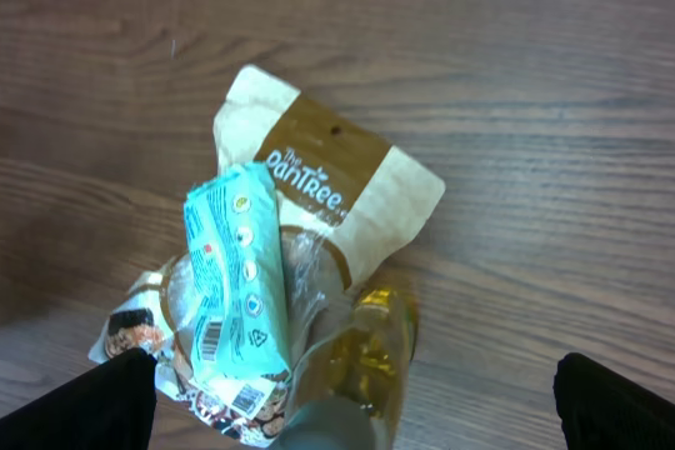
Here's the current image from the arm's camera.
**Question:** Can you measure the teal packet located at (239,349) to the barcode located at (250,395)? Tell me briefly.
**Answer:** It comes to 0.051 m.

**Question:** Find the depth of the barcode located at (250,395). Tell me briefly.
**Answer:** 0.255 m or so.

**Question:** In this picture, how far from the camera is the teal packet? Tell me briefly.
**Answer:** Depth: 0.222 m.

